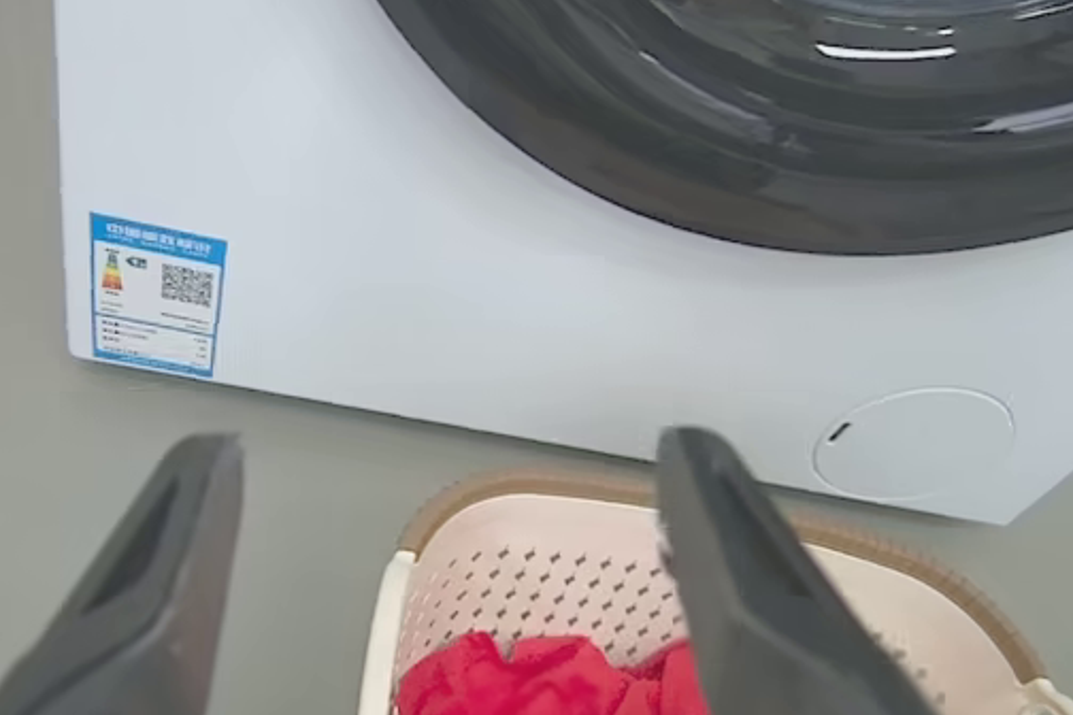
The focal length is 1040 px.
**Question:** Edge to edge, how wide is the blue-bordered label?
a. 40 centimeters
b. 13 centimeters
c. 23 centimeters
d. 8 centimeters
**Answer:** d.

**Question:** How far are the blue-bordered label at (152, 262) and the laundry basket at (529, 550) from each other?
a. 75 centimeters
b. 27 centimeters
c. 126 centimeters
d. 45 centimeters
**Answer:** b.

